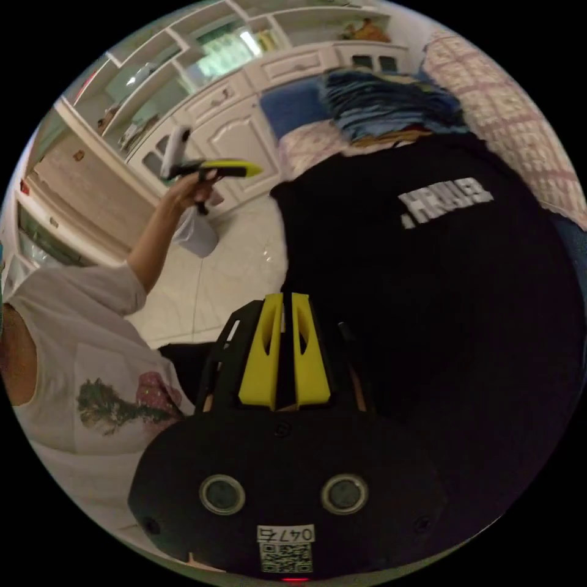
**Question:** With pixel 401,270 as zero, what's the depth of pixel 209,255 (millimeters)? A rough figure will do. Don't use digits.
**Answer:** One thousand six hundred forty-three millimetres.

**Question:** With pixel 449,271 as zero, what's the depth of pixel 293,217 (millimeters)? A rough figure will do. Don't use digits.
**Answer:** One hundred ninety-six millimetres.

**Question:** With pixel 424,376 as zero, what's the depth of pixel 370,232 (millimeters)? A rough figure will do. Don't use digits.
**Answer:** One hundred twenty millimetres.

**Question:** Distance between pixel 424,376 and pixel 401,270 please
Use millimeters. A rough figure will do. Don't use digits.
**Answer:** Two hundred sixteen millimetres.

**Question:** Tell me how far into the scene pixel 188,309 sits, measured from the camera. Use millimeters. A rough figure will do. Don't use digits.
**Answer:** One thousand eight hundred forty millimetres.

